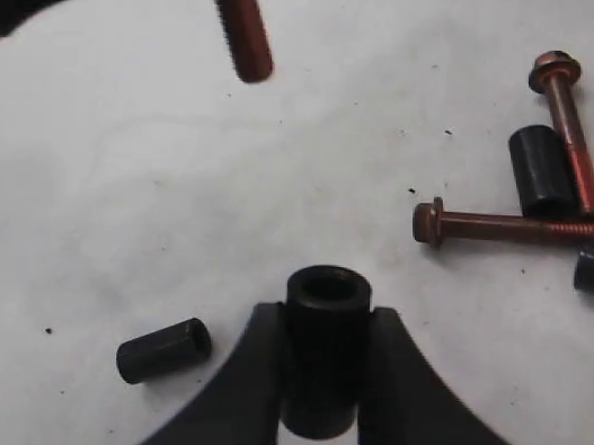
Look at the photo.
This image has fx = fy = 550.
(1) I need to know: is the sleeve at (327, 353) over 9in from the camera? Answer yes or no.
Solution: no
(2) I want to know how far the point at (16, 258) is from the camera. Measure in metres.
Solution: The camera is 0.326m from the point at (16, 258).
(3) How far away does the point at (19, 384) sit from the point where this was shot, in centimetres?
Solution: The camera is 27.7cm from the point at (19, 384).
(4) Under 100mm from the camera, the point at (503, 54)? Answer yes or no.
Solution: no
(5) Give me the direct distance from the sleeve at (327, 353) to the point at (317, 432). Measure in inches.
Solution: approx 0.8in
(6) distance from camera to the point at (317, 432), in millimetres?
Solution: The depth is 116mm.
